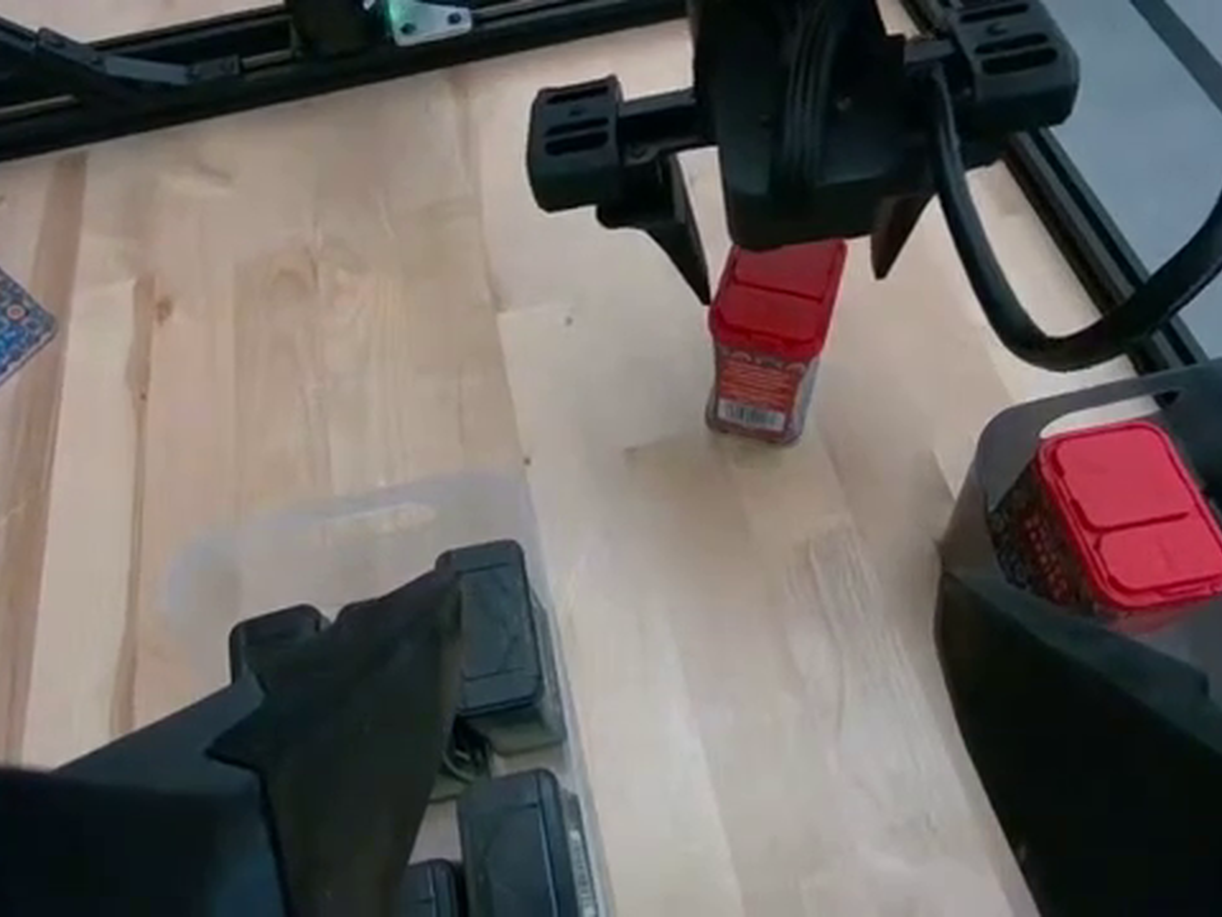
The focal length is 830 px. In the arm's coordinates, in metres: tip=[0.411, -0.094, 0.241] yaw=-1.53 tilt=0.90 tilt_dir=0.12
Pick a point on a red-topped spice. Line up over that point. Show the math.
Red-topped spice: pixel (775, 337)
Where the gripper would land: (717, 830)
Gap right in the picture: about 0.032 m
Gap up in the picture: about 0.171 m
Picture right, in the arm's axes = (cos(yaw), sin(yaw)) = (cos(-1.53), sin(-1.53)) = (0.041, -0.999)
Picture up, in the arm's axes = (-sin(yaw), cos(yaw)) = (0.999, 0.041)
Move = gap right * picture right + gap up * picture up = 0.032 * (0.041, -0.999) + 0.171 * (0.999, 0.041) = (0.172, -0.025) m
New position = tip + move = (0.411, -0.094) + (0.172, -0.025) = (0.583, -0.119) m
Distance to move = sqrt(0.172^2 + (-0.025)^2) = 0.174 m
Lined up to begin with (within 0.02 m)? 0.174 >= 0.02, so no
